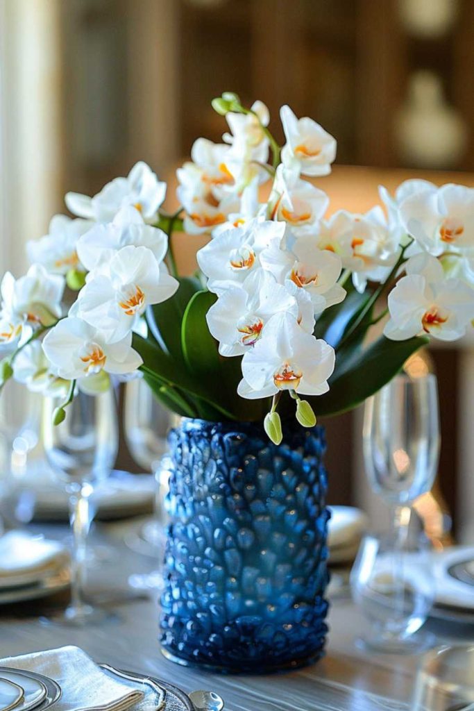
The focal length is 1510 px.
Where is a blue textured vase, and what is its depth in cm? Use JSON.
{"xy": [246, 546], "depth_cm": 112.4}
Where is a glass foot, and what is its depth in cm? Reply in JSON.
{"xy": [396, 643], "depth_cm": 121.2}
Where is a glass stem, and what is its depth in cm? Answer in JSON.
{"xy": [79, 542], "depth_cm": 128.6}
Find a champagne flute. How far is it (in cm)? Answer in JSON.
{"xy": [402, 467], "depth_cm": 124.8}
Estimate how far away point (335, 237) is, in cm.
112.8
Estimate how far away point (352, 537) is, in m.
1.469
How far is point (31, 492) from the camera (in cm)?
166.9
